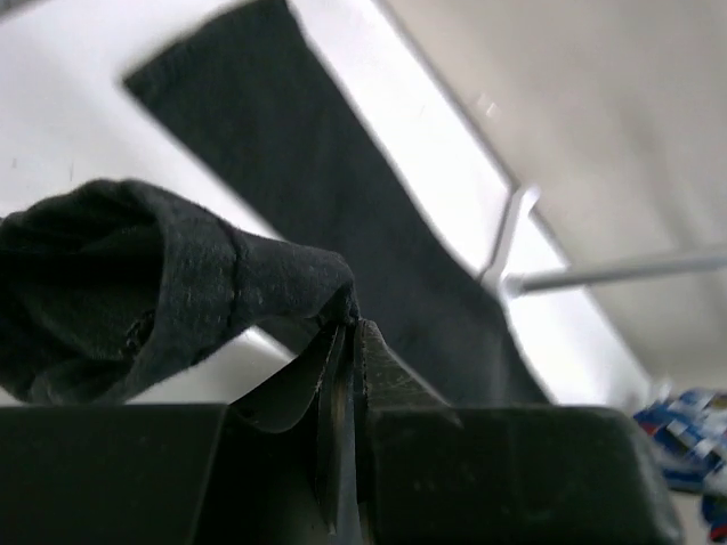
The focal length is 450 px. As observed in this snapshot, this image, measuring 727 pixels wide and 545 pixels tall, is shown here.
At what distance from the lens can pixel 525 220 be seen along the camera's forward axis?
0.67 metres

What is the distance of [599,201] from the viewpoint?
0.68 m

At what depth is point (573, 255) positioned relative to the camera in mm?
786

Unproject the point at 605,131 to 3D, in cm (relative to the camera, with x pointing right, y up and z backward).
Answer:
(32.4, 18.9, -59.3)

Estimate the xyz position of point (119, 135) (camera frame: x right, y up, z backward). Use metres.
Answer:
(-0.187, 0.105, -0.342)

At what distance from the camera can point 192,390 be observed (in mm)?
337

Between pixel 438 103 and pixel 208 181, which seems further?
pixel 438 103

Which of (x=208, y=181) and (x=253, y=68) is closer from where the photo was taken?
(x=208, y=181)

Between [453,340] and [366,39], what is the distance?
1.241ft

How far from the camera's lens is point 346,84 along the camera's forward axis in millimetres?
507

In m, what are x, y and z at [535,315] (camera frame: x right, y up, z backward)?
(0.260, -0.065, -0.669)

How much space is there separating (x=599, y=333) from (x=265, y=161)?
2.218 ft

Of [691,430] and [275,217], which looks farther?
[691,430]

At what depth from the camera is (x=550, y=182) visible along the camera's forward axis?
68.9 cm

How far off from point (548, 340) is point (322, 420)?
667 mm

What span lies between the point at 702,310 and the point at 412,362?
0.62 m

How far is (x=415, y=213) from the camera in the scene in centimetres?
53.4

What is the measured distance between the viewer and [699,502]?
0.66 m

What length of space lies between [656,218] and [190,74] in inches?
26.04

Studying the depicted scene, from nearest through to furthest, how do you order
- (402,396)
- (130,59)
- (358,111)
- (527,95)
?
(402,396) → (130,59) → (358,111) → (527,95)

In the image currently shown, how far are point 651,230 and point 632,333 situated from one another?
27.9 cm

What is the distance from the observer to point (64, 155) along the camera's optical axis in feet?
1.04

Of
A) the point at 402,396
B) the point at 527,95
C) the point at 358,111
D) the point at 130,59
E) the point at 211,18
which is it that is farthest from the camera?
the point at 527,95
